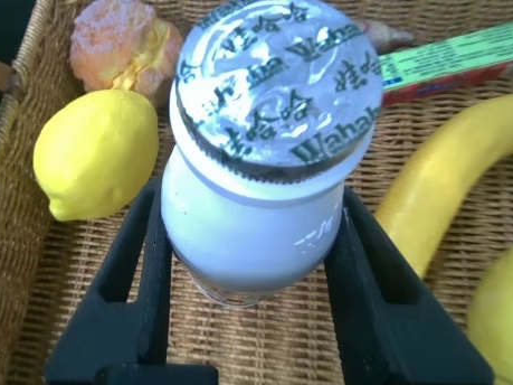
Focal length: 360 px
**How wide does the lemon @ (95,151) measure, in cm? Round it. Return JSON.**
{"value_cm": 7}

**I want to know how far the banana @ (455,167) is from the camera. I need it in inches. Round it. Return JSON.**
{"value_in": 8}

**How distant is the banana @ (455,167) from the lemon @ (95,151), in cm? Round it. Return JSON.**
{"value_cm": 19}

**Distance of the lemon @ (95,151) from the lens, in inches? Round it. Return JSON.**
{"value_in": 8}

